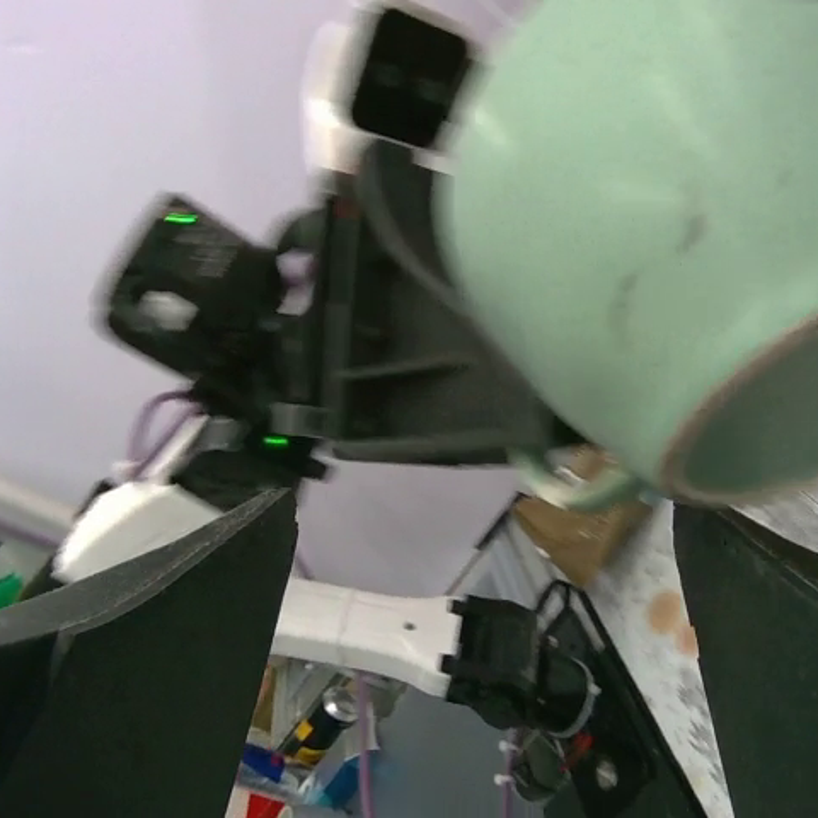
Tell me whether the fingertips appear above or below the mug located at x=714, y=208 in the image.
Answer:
In the image, the fingertips are below the mug located at x=714, y=208.
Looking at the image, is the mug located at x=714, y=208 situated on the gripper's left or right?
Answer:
Easy: right.
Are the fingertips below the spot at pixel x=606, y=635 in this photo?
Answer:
No.
